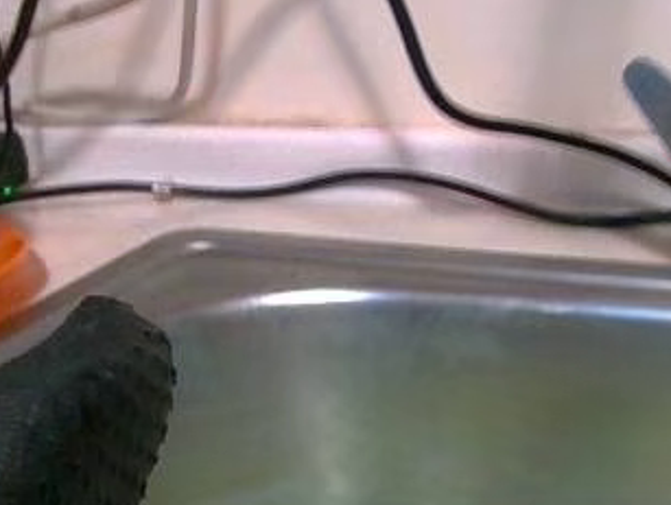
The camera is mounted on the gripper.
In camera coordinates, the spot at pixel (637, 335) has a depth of 292 mm.
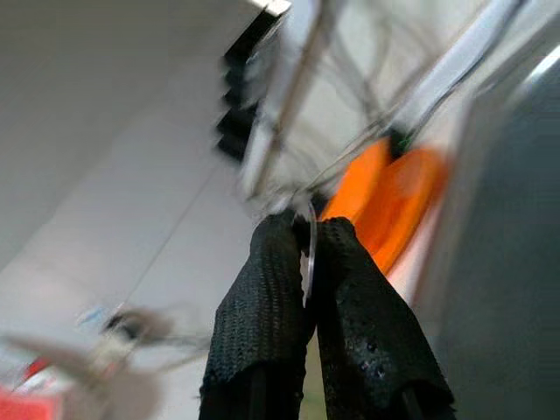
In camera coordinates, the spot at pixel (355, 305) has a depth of 61 mm.
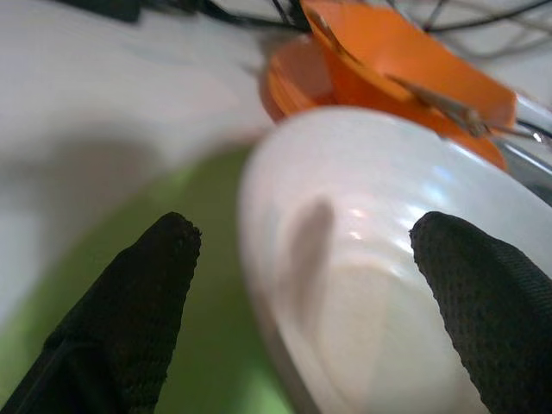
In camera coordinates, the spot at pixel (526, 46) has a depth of 393 mm.
